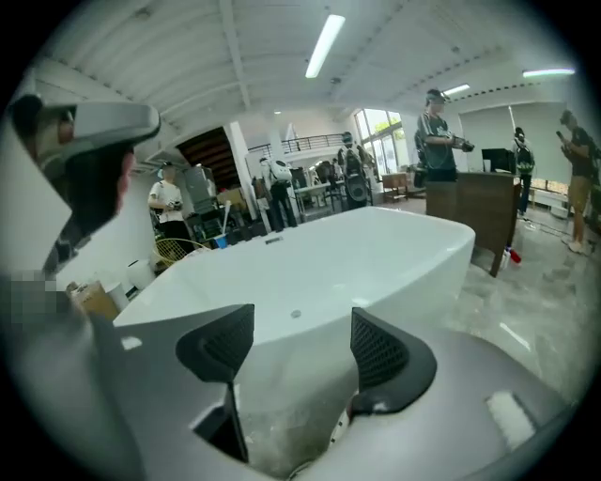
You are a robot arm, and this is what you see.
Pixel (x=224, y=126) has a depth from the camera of 7.9 feet.
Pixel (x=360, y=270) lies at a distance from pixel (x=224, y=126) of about 12.2 feet.
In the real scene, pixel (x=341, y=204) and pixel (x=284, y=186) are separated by 5.5 feet, point to point.
